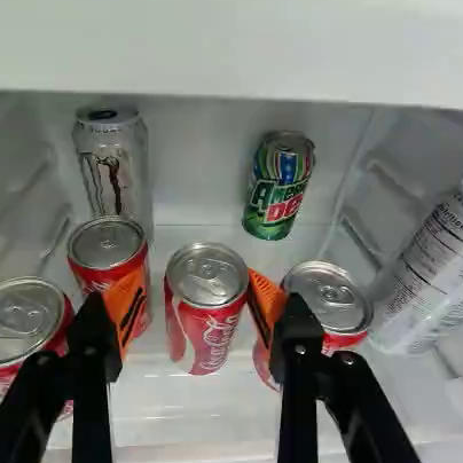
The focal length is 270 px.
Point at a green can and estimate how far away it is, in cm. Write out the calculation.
Position in the image: (277, 193)
Edge pixels: (258, 237), (294, 130)
Apparent span = sqrt((294 - 258)^2 + (237 - 130)^2) = 113 px
True span: about 12.8 cm
Depth = focal length * true span / apparent span = 270 * 12.8 / 113 = 30.6 cm
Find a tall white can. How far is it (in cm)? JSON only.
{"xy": [458, 272], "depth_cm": 17.6}
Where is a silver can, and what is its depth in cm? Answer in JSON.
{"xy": [115, 175], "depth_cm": 24.6}
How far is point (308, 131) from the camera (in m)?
0.311
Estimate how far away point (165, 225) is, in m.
0.381
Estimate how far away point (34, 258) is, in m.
0.276
